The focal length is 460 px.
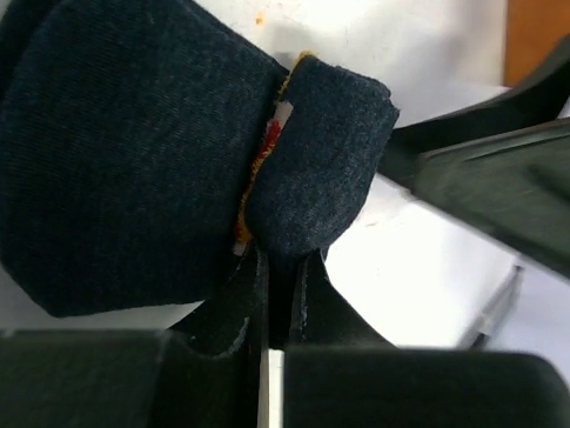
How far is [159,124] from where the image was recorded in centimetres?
11.7

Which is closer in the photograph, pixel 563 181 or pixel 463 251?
pixel 563 181

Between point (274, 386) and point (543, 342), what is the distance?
31.86 inches

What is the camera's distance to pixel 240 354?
0.064 metres

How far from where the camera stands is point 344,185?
134 mm

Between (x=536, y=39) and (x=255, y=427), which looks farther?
(x=536, y=39)

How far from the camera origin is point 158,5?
10.7 centimetres

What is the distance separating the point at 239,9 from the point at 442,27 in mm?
157

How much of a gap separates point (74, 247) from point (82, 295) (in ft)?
0.044

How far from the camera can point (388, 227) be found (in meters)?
0.264

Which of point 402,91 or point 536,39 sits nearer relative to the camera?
point 402,91

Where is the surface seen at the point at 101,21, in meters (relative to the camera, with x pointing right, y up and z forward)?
(-0.039, 0.041, 0.099)

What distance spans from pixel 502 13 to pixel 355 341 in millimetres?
329

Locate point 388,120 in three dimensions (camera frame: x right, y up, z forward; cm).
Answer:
(3.2, 2.8, 13.8)

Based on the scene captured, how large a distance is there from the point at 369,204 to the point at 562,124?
116mm

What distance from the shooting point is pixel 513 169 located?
13.2cm

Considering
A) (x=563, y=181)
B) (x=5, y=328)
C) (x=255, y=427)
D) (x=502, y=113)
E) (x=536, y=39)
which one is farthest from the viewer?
(x=536, y=39)

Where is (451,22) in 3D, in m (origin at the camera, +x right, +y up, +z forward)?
(0.096, 0.109, 0.254)

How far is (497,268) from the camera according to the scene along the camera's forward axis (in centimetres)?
57.1

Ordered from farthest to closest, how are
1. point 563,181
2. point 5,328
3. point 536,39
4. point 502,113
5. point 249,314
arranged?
1. point 536,39
2. point 502,113
3. point 563,181
4. point 5,328
5. point 249,314

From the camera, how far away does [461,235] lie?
39.3 cm

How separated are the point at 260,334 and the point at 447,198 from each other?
79mm

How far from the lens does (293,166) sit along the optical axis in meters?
0.133
